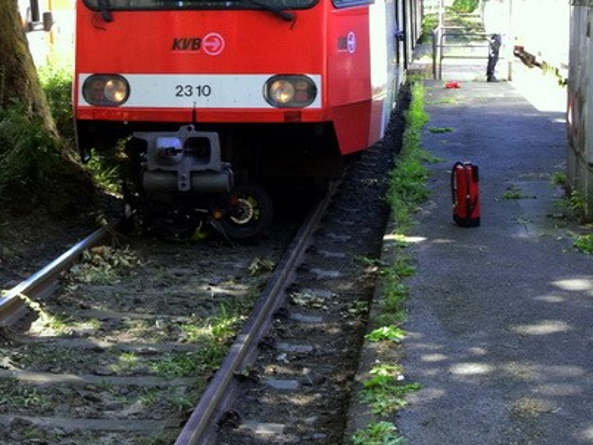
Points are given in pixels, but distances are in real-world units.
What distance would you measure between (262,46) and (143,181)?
1.27 m

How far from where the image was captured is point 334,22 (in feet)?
30.4

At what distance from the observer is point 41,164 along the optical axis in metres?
10.4

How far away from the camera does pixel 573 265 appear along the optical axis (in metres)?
8.37

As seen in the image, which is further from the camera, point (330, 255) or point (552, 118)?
point (552, 118)

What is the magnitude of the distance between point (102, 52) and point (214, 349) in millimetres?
3363

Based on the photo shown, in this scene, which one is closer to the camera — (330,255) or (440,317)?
(440,317)

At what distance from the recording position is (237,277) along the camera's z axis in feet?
29.1

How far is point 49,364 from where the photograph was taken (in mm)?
6749

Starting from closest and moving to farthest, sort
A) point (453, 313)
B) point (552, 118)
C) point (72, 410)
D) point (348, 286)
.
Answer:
point (72, 410)
point (453, 313)
point (348, 286)
point (552, 118)

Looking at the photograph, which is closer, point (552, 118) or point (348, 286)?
point (348, 286)

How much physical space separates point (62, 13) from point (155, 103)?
1545 cm

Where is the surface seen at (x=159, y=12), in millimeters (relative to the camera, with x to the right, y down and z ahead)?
(-974, -1493, 9300)

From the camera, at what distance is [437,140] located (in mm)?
15403

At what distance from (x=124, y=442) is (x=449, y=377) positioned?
58.7 inches

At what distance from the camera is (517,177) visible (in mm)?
12187

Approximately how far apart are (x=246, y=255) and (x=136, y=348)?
259 cm

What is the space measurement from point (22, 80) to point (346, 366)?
5233mm

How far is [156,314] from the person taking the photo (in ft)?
25.5

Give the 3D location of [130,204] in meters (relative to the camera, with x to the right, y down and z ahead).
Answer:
(-1.28, -0.14, 10.16)

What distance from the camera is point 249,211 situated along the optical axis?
32.3ft

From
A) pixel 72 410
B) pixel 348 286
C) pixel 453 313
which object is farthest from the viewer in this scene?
pixel 348 286

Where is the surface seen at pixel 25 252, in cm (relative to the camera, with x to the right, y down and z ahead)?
(-192, 21, 932)
